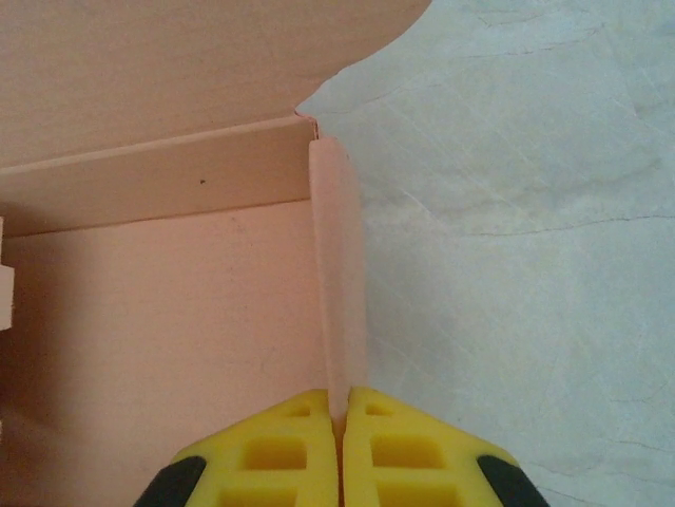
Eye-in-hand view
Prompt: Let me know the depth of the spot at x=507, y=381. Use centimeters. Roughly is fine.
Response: That's 17 centimeters.

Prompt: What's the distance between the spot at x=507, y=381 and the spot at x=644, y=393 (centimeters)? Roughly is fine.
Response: Somewhere around 5 centimeters.

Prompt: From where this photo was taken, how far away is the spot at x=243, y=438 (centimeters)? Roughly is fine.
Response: It's about 7 centimeters away.

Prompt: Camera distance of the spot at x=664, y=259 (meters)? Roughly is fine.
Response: Roughly 0.16 meters.

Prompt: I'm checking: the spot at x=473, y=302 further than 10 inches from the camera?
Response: no

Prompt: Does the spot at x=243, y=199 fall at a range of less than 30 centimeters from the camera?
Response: yes

